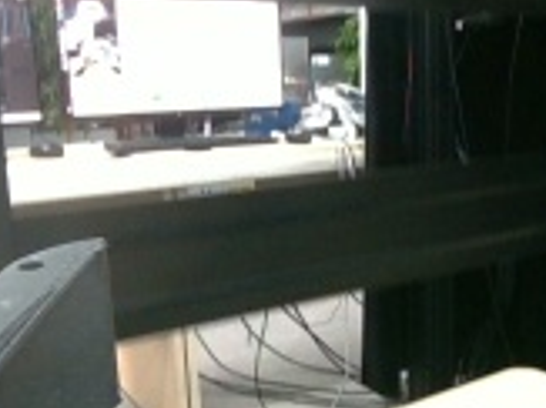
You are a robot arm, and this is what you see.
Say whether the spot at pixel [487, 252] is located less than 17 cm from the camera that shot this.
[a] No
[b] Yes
[a]
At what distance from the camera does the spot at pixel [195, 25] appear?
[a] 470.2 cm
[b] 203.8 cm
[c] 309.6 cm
[b]
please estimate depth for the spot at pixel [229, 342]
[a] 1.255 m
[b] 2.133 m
[b]
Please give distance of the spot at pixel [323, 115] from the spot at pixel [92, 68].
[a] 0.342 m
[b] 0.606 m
[b]
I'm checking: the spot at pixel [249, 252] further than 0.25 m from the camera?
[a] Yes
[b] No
[a]
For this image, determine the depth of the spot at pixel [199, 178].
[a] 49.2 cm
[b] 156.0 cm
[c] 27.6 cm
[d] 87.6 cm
[b]
